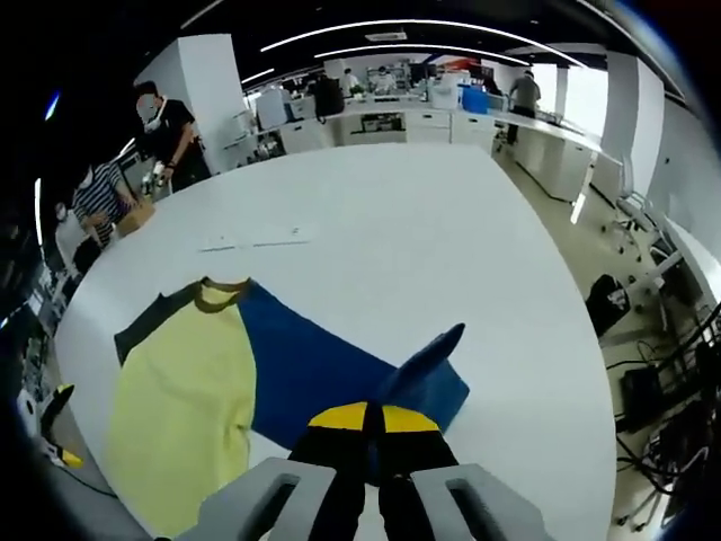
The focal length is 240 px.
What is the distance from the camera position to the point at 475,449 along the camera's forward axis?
163mm

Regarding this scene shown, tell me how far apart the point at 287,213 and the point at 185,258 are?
27.5 centimetres

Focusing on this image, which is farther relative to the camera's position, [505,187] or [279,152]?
[279,152]

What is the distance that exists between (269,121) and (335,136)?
27.91 inches

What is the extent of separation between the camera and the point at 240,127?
1.78m

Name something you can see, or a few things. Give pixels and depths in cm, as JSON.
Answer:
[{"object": "blue sleeve", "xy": [327, 372], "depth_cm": 23.9}, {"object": "thin pale strip", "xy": [254, 241], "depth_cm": 42.4}]

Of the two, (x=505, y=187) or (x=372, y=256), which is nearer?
(x=372, y=256)

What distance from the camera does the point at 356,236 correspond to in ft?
1.27

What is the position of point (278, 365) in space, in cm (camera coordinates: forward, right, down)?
(24.7, -10.2, 8.3)

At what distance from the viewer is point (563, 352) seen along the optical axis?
21.0 cm

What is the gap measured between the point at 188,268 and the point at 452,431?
54.7cm

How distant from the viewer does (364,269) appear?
0.34 metres

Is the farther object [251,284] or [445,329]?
[251,284]

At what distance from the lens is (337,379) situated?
232mm

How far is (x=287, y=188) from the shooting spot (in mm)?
568

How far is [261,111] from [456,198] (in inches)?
90.17

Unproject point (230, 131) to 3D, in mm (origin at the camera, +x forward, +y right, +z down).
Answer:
(1810, -1498, -1739)

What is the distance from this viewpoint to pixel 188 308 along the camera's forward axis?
0.33m
